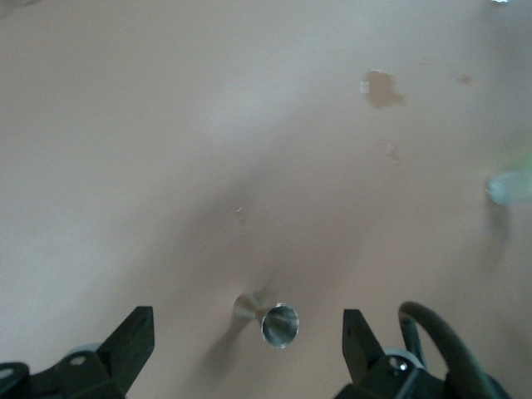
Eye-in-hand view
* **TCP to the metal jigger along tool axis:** 215 mm
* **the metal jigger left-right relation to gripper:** Right
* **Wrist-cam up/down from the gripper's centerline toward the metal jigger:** Down
